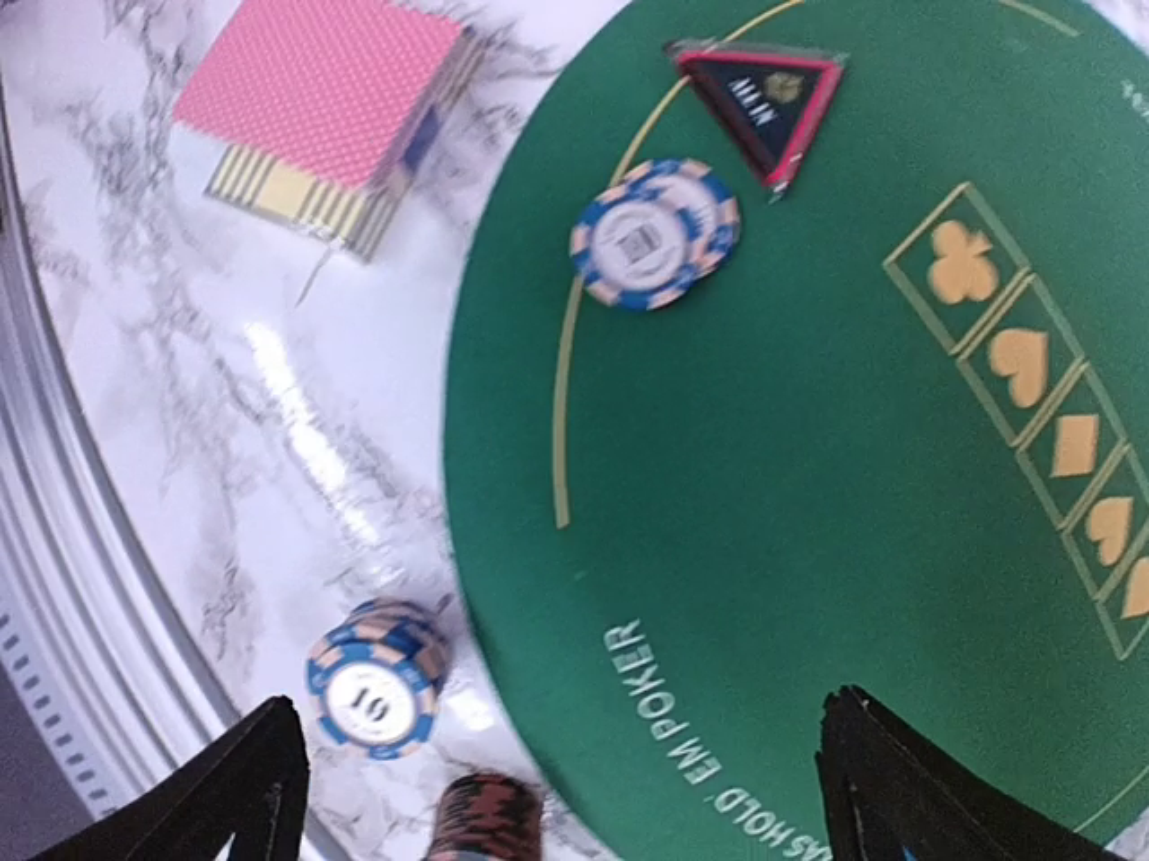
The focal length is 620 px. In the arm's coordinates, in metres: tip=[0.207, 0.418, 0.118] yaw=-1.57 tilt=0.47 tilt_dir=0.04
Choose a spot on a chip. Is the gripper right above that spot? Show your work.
Chip: pixel (636, 246)
Going straight down, the gripper lands at: (569, 591)
Error right in the picture ≈ 0.022 m
Error up in the picture ≈ 0.107 m
Picture right, in the arm's axes = (cos(yaw), sin(yaw)) = (cos(-1.57), sin(-1.57)) = (0.001, -1.000)
Picture up, in the arm's axes = (-sin(yaw), cos(yaw)) = (1.000, 0.001)
Move = error right × picture right + error up × picture up = 0.022 × (0.001, -1.000) + 0.107 × (1.000, 0.001) = (0.107, -0.022) m
Goal = tip + move = (0.207, 0.418) + (0.107, -0.022) = (0.314, 0.396) m
Distance to move = √(0.107² + (-0.022)²) = 0.109 m
Lined up (within 0.02 m)? 0.109 ≥ 0.02, so no
